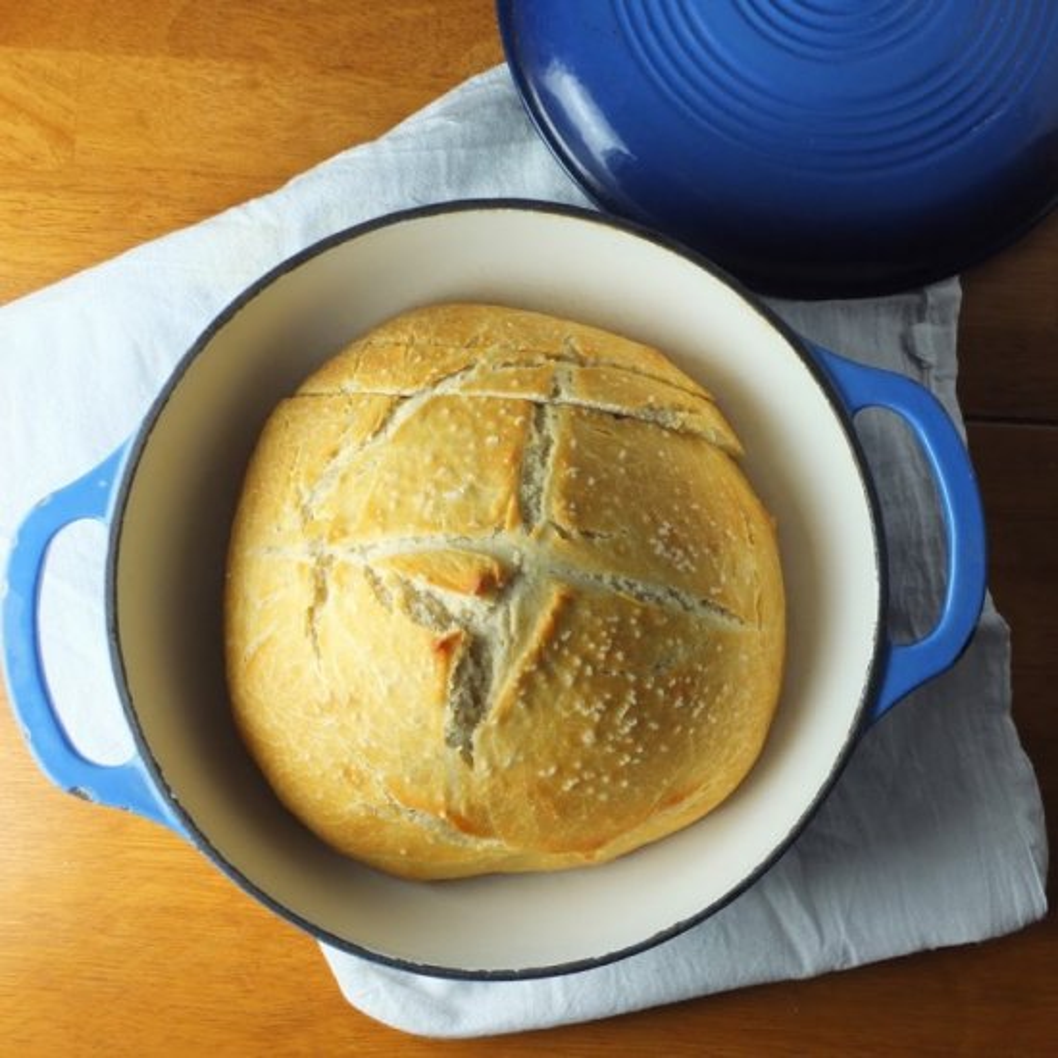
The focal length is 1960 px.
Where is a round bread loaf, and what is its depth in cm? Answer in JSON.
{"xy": [499, 597], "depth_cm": 63.1}
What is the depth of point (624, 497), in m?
0.646
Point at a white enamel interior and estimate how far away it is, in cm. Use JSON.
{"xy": [202, 520], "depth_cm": 70.7}
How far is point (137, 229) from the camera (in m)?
0.772
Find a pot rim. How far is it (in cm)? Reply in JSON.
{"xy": [202, 347], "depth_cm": 66.1}
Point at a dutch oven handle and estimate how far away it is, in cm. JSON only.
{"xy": [955, 516], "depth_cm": 66.3}
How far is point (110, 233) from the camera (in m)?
0.772
